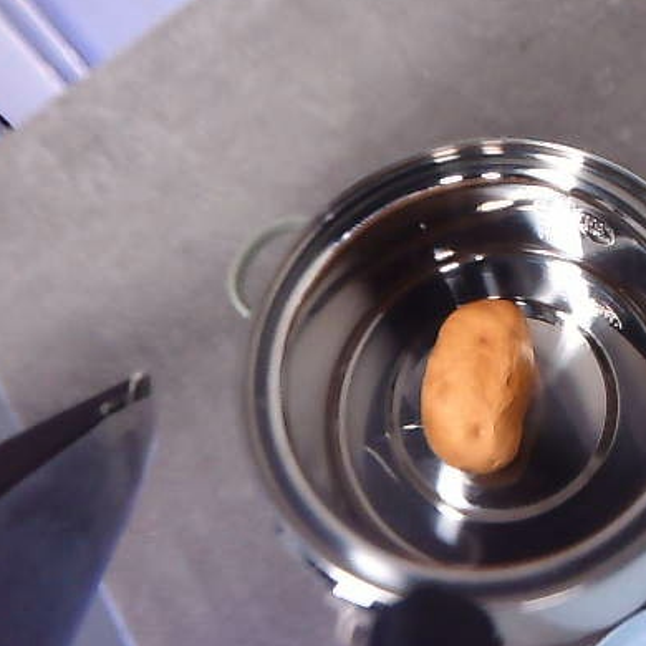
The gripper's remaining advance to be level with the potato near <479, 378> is 212 mm.
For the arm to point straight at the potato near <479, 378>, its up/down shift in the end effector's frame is 124 mm down.
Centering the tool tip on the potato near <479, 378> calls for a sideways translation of 30 mm right.
